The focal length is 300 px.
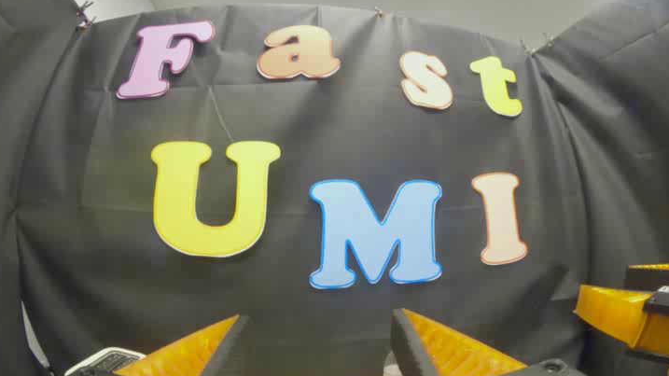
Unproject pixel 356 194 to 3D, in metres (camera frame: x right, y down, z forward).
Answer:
(0.054, 0.018, 0.709)

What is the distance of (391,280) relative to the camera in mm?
692

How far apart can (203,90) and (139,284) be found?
0.617 m

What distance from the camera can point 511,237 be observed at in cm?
74.2

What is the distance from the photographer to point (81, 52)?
26.53 inches

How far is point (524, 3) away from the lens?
1.585 m

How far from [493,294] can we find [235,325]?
0.820 metres

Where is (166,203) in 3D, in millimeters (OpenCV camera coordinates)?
(-411, 46, 646)

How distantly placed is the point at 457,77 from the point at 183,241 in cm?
98.5

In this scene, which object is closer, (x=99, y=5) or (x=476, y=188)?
(x=476, y=188)

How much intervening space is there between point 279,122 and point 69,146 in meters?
0.656

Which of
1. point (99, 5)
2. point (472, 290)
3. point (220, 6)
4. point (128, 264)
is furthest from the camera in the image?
point (99, 5)

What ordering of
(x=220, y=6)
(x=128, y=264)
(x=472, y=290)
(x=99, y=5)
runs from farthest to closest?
(x=99, y=5) > (x=220, y=6) > (x=472, y=290) > (x=128, y=264)

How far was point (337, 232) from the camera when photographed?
692 mm

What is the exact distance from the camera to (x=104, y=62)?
2.233 ft

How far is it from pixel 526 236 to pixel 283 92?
0.848m

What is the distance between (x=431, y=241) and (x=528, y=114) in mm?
661

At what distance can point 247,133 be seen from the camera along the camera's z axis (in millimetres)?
712

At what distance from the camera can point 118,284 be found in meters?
0.592

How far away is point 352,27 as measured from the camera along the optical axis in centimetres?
87.2

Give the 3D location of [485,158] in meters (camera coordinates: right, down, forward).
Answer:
(0.445, -0.097, 0.789)

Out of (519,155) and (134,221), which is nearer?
(134,221)
